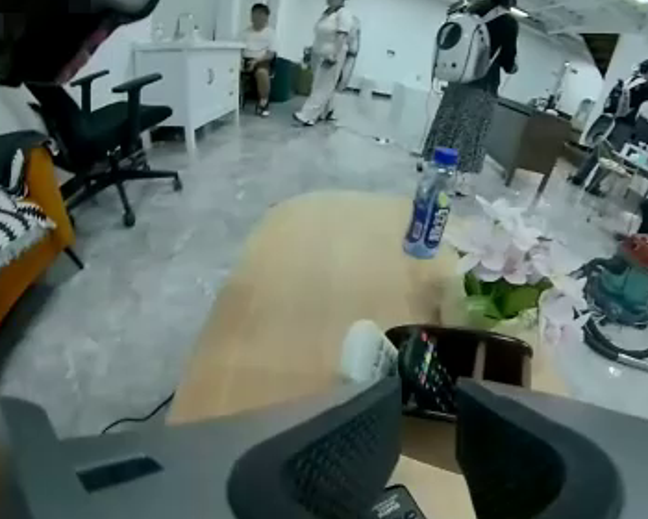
What's the camera's distance to the table at (289, 303), in cm? Digits only. 42.6
Let me know the depth of the box at (473, 354). Use cm. Digits only. 24.0
How much more depth does the point at (234, 199) have than the point at (606, 312), in cm? Digits only. 75.6
Compare the point at (295, 317) with the point at (200, 386): which one is closer to the camera? point at (200, 386)
What distance is the point at (387, 267) from the camera at, in cm? Digits only. 49.1
For this image, determine the depth of the point at (582, 360). Use cm. Digits only. 75.7
How far away does the point at (363, 134) sit from the point where this was shot, in cm? Digits only. 291.0
